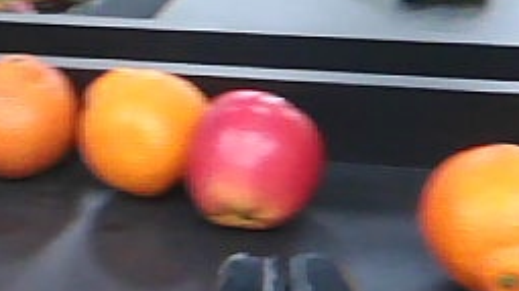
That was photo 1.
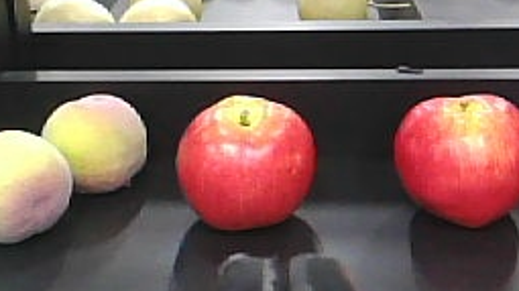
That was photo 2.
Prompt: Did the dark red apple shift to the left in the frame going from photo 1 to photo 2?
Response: no

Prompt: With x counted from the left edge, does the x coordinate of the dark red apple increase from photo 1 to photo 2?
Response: yes

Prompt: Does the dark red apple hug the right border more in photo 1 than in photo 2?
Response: no

